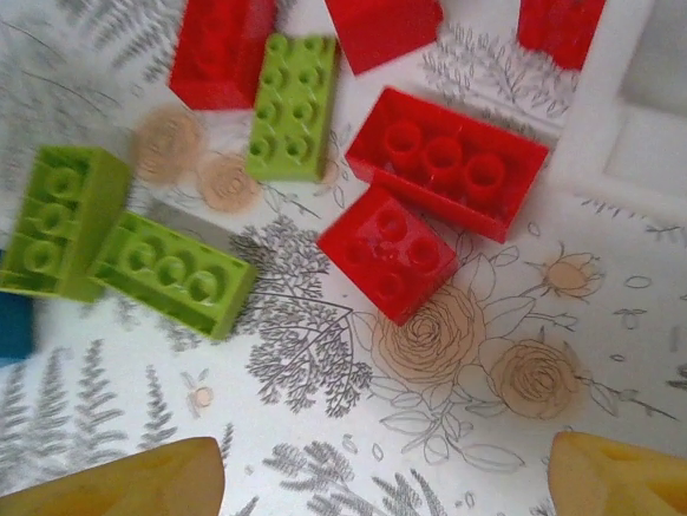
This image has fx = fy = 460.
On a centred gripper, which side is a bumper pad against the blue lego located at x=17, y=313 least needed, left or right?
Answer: right
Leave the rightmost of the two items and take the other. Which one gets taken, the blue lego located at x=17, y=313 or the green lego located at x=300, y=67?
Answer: the blue lego
